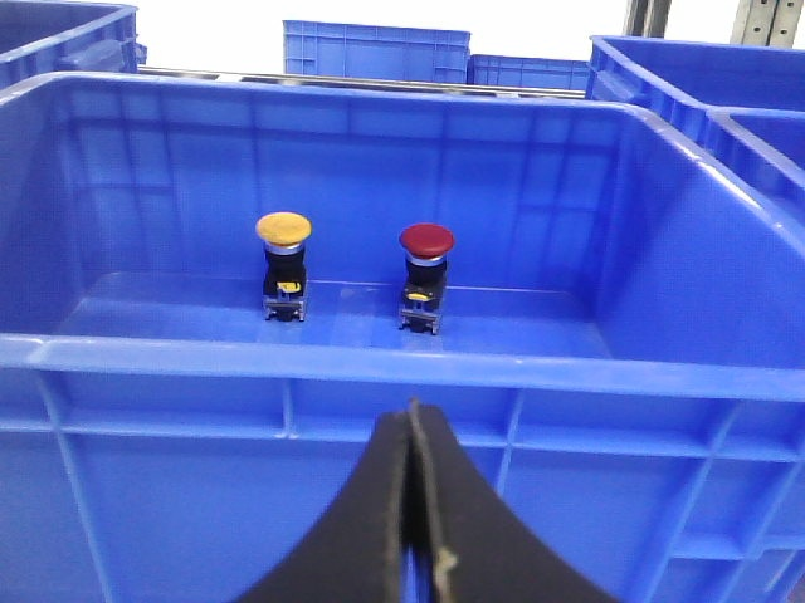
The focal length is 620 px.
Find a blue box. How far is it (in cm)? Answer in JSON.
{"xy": [535, 76], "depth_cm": 160.5}
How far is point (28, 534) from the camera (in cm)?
21.8
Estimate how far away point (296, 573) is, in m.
0.067
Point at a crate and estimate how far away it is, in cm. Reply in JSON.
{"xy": [320, 49], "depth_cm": 140.2}
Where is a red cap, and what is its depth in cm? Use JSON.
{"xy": [425, 239], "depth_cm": 43.8}
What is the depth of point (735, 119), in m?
0.448
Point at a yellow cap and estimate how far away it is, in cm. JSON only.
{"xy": [286, 229], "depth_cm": 43.5}
